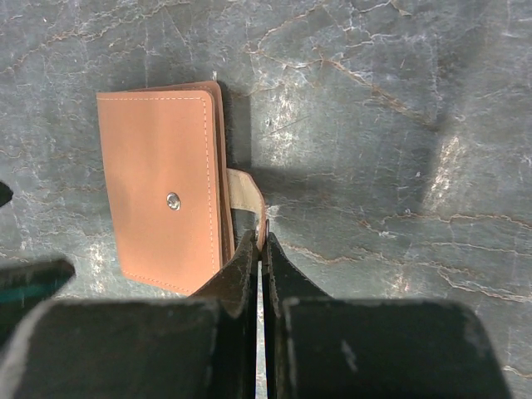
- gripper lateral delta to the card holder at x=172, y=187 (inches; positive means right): -1.6
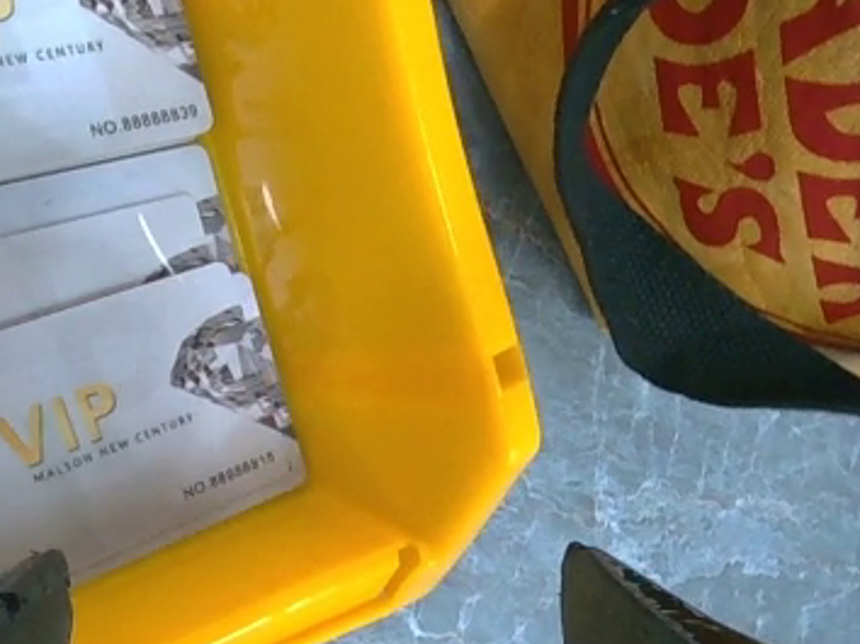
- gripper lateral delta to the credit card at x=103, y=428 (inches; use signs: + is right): -1.8
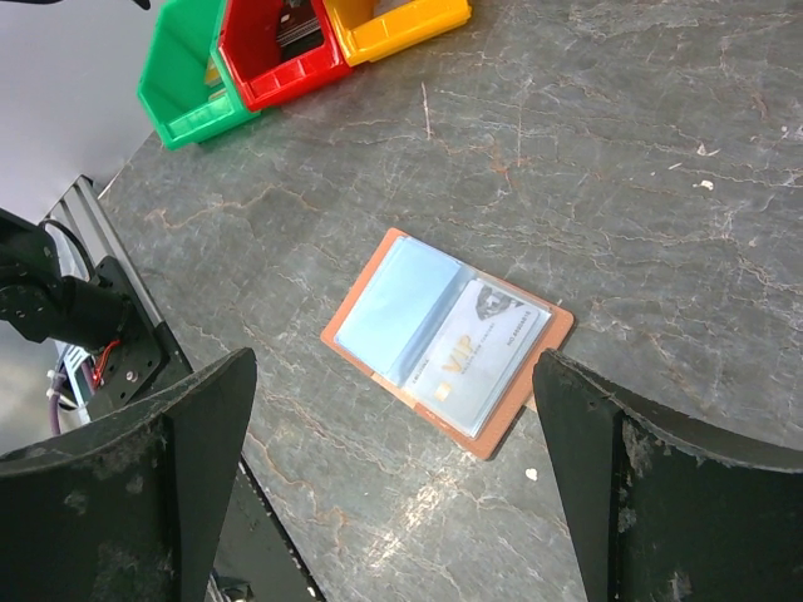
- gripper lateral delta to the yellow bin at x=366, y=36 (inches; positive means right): -0.9
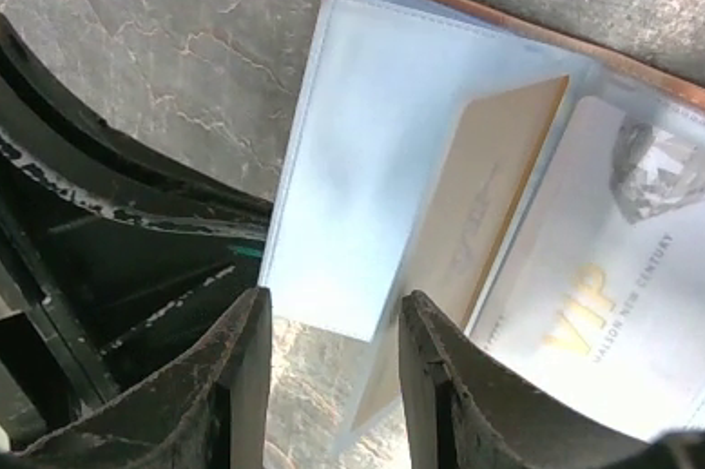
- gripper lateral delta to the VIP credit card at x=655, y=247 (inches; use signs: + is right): +2.9
